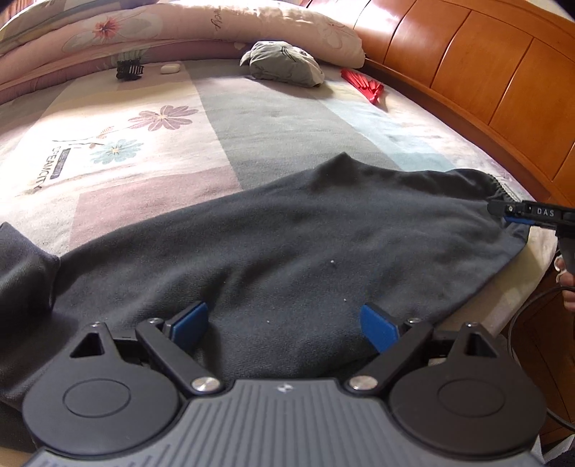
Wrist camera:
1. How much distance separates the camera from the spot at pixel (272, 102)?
about 444 millimetres
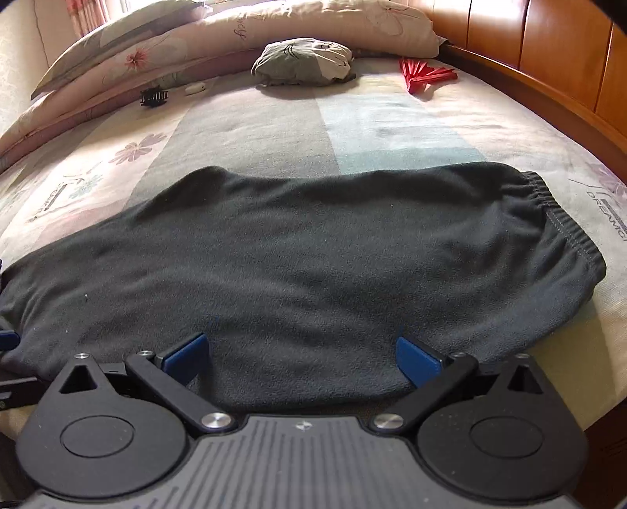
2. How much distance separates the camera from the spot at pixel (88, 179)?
about 365 millimetres
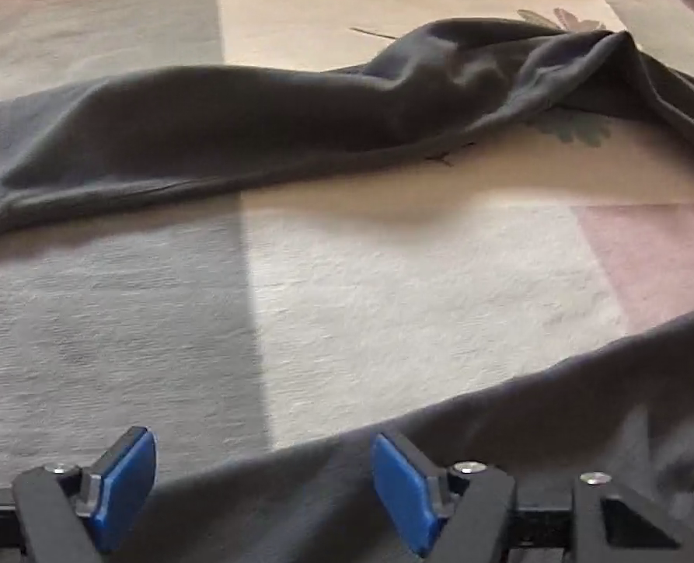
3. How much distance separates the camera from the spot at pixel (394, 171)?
about 293 millimetres
